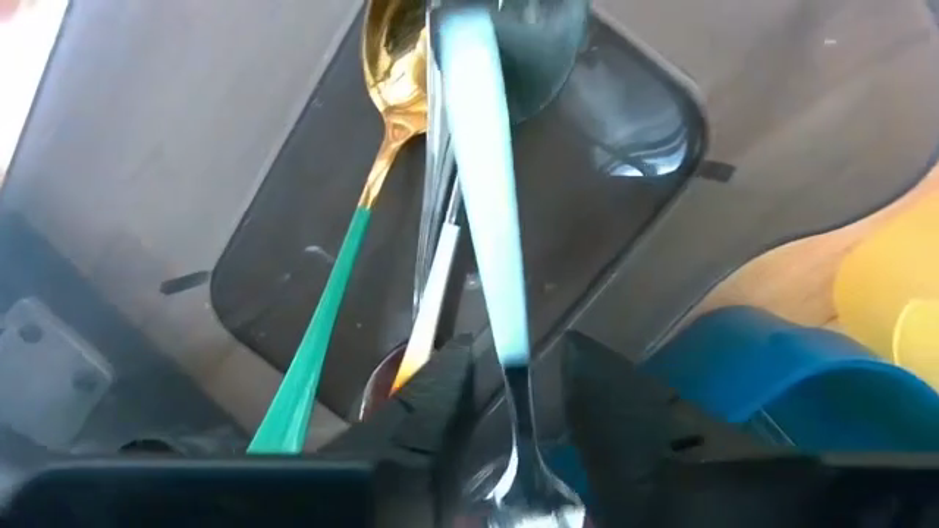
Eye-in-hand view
If the image were rotated by four quarter turns, would the grey tray located at column 294, row 251 sit on the right or left? Answer: left
If a wipe transition reveals the image starting from the left edge, is the gripper revealed after or before the green handle located at column 316, row 339? Answer: after
Moving sideways at a steady speed, the grey tray located at column 294, row 251 would exit the picture slowest by heading which way, left or right? Answer: right
